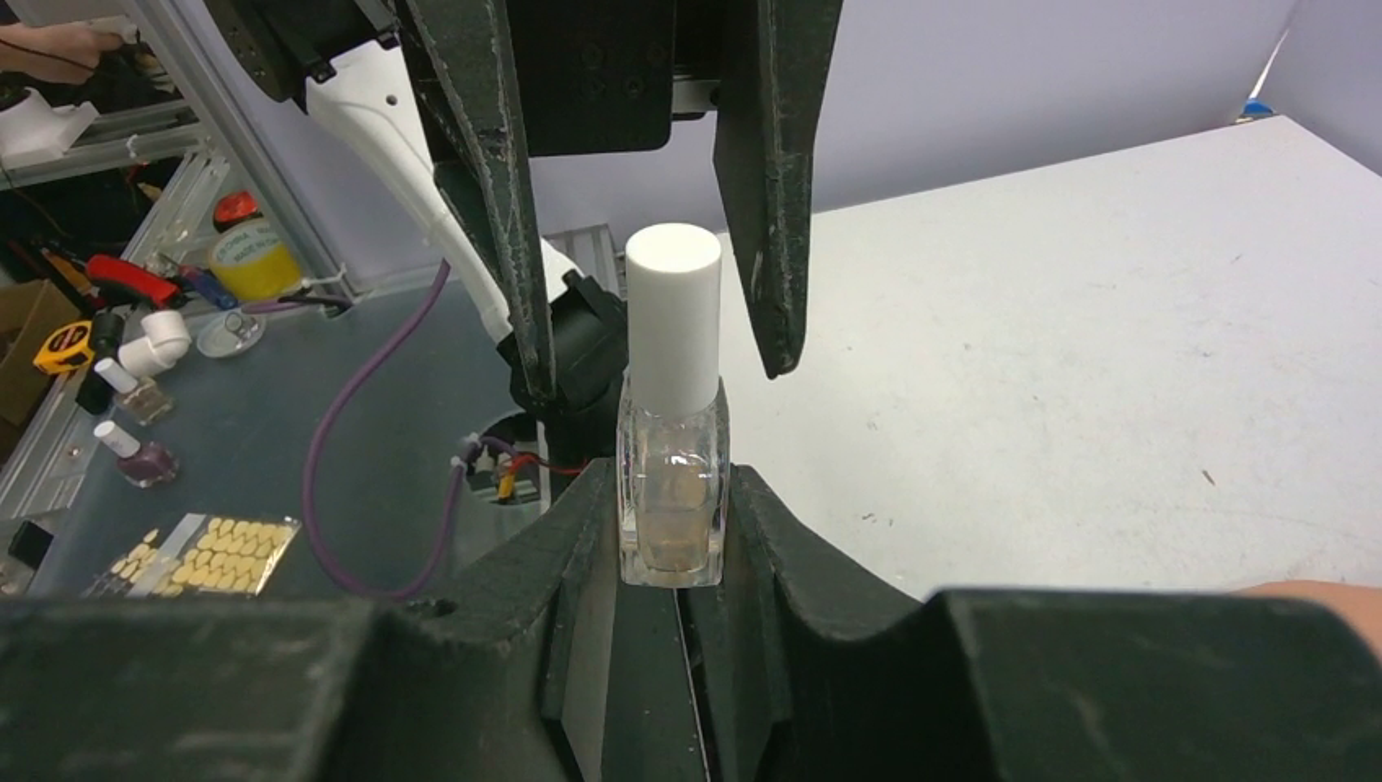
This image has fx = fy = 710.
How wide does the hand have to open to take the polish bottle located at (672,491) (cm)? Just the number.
1.9
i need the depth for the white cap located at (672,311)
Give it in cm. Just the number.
11.0
